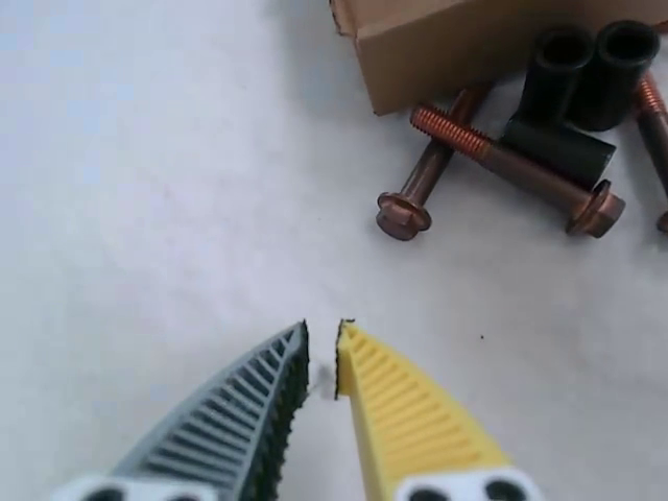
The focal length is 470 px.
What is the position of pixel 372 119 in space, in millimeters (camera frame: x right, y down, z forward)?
(16, -54, 193)

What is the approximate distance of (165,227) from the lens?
20.0 centimetres

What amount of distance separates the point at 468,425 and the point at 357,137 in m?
0.129

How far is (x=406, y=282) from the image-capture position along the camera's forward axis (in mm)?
167

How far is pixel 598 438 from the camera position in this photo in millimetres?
137

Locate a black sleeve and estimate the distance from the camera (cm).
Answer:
(564, 154), 15.5 cm

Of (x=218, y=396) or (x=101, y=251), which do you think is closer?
(x=218, y=396)

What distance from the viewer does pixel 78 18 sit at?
0.265 meters

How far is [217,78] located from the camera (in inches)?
8.76

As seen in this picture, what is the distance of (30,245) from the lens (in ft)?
0.706

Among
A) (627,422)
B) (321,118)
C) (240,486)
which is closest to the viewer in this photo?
(240,486)

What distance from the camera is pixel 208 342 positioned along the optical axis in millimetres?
177

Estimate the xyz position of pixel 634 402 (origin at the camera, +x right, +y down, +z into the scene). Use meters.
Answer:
(0.088, 0.044, 0.138)

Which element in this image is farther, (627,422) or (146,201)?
(146,201)

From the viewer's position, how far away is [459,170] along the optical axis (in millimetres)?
177

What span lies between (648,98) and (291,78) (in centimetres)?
13.8

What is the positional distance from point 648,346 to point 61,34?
31.3 cm

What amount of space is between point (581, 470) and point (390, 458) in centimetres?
8.1
